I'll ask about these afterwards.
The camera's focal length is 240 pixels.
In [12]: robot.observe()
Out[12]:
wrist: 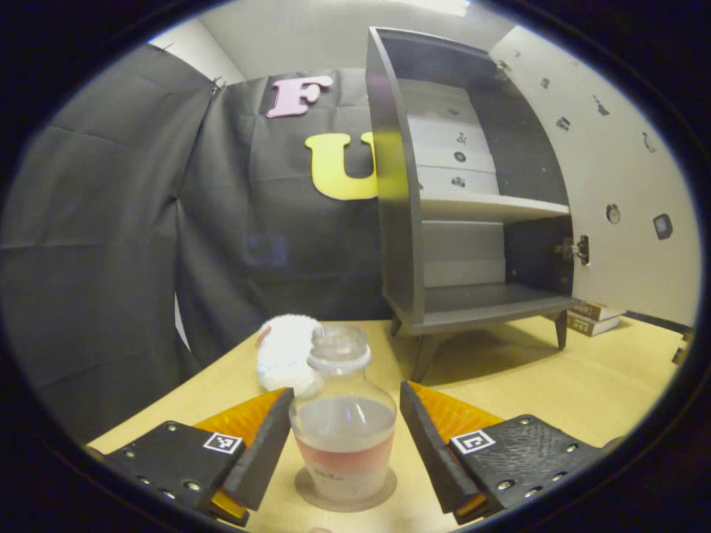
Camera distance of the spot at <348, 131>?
78.8 cm, roughly.
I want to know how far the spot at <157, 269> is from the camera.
Around 58.8 cm.
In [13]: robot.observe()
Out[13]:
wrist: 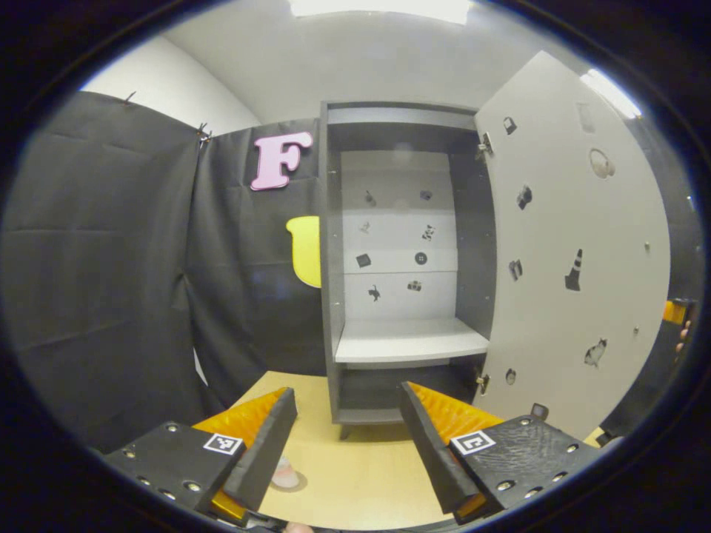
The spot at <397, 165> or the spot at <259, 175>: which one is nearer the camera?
That would be the spot at <397, 165>.
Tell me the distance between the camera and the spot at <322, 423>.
About 60.2 cm from the camera.
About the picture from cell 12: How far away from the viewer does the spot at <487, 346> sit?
Approximately 47.4 cm.
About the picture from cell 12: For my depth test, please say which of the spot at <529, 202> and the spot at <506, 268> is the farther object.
Probably the spot at <506, 268>.
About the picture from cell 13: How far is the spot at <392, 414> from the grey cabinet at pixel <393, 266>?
Around 50.0 cm.
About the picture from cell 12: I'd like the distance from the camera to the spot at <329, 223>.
Close to 77.9 cm.
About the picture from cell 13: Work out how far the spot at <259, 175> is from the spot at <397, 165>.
Roughly 62.9 cm in a straight line.
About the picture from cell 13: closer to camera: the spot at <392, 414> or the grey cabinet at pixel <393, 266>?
The spot at <392, 414> is nearer.
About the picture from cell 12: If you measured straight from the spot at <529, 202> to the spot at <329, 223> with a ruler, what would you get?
Estimated: 60.4 cm.
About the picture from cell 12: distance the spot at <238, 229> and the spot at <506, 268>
Close to 90.2 cm.
